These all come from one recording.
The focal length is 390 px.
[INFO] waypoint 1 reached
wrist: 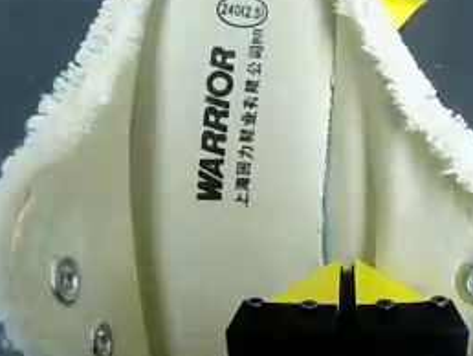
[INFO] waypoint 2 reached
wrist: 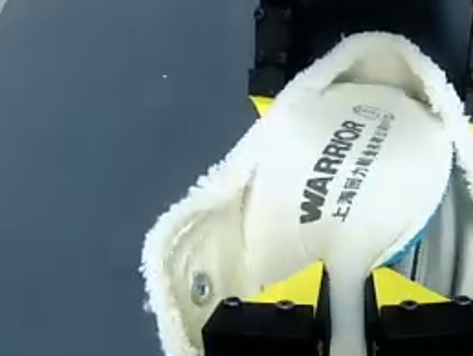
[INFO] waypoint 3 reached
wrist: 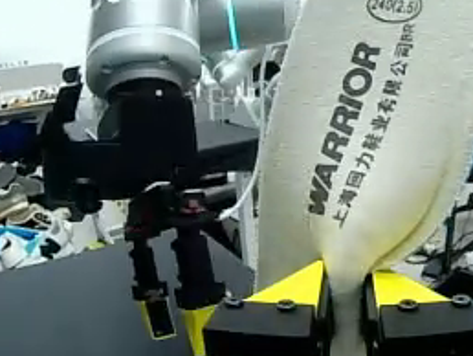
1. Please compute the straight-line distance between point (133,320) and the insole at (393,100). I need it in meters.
~0.507 m
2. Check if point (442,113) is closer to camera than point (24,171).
Yes
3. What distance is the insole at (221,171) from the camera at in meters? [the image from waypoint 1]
~0.122 m
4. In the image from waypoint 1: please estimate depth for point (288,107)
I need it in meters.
~0.121 m
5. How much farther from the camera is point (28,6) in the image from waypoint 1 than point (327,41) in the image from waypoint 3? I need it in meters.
0.041 m
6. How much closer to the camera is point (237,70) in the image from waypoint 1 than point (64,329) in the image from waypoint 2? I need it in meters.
0.112 m
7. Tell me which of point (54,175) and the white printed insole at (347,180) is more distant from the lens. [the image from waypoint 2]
Point (54,175)
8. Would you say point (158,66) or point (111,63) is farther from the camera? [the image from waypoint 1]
Point (158,66)
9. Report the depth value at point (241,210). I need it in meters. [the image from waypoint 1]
~0.122 m
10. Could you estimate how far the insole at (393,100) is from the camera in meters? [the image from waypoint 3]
~0.101 m
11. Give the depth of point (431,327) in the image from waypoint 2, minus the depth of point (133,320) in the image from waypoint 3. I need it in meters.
-0.446 m
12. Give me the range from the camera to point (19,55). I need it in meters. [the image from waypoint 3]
~4.137 m
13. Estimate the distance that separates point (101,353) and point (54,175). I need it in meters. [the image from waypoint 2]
~0.124 m
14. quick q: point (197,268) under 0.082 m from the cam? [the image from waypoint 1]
No
